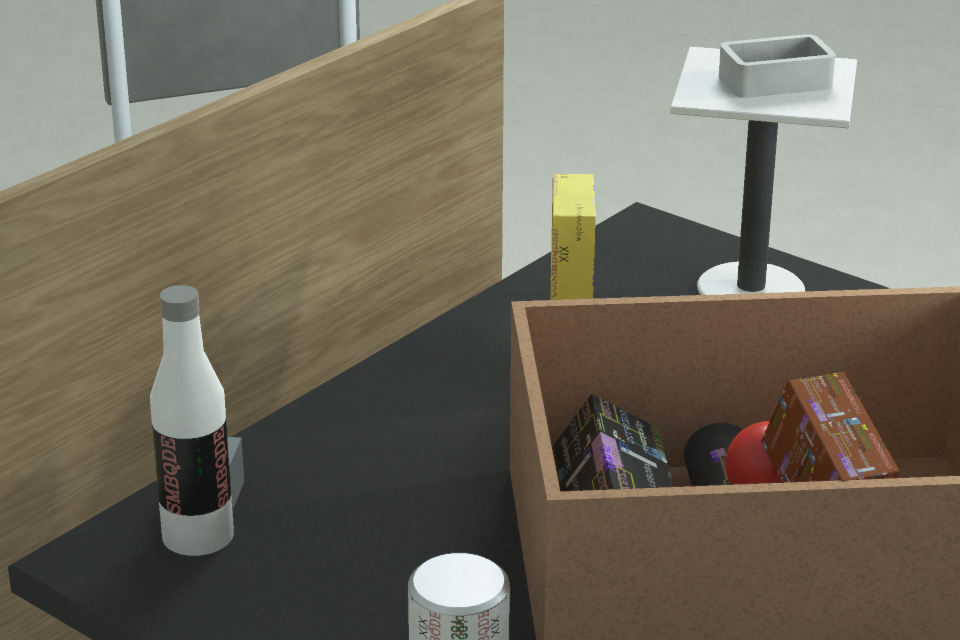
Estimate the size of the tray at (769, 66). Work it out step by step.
Physical size ≈ 10.9 cm
Edges: (719, 71), (834, 60)
Apparent size = √((834 − 719)² + (71 − 60)²) = 116 px
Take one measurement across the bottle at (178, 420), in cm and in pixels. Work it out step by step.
Physical size ≈ 5.8 cm
Edges: (152, 423), (225, 417)
Apparent size = √((225 − 152)² + (423 − 417)²) = 73 px
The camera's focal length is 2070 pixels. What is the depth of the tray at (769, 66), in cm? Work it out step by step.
Depth = focal length × physical size / apparent size = 2070 × 10.9 / 116 = 194.5 cm
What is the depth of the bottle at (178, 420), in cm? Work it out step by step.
Depth = focal length × physical size / apparent size = 2070 × 5.8 / 73 = 164.5 cm
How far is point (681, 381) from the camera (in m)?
1.79
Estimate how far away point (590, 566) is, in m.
1.52
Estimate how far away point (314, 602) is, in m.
1.67
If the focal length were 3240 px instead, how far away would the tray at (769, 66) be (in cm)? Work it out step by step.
Depth = focal length × physical size / apparent size = 3240 × 10.9 / 116 = 304.4 cm
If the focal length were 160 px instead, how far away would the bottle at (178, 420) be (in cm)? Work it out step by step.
Depth = focal length × physical size / apparent size = 160 × 5.8 / 73 = 12.7 cm
